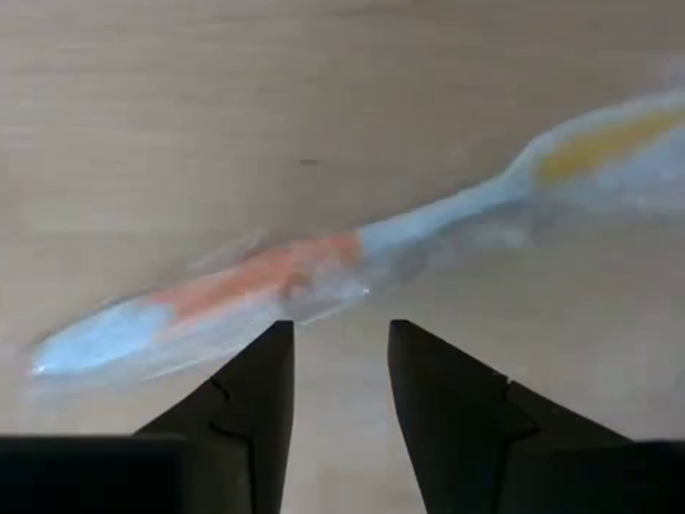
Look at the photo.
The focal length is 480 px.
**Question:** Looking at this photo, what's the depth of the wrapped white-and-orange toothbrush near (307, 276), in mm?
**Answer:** Roughly 123 millimeters.

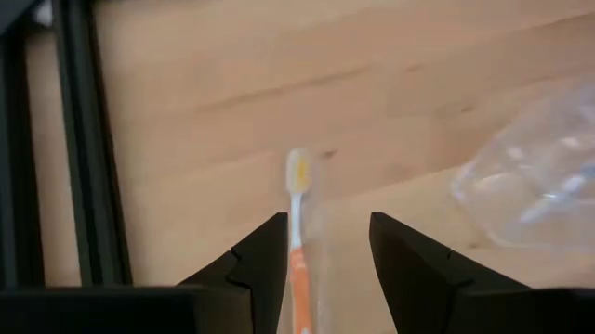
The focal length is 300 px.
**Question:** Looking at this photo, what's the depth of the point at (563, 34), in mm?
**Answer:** Roughly 230 millimeters.

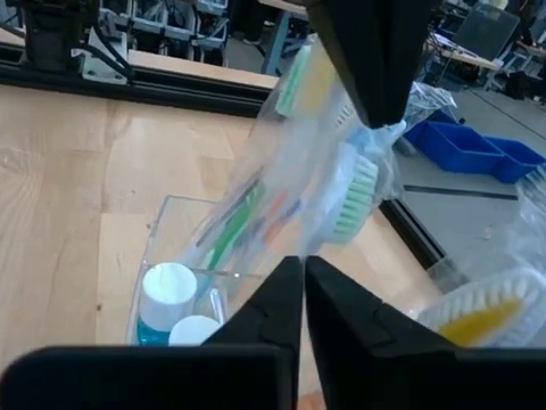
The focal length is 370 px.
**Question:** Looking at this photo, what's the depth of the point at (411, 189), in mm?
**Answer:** Roughly 2412 millimeters.

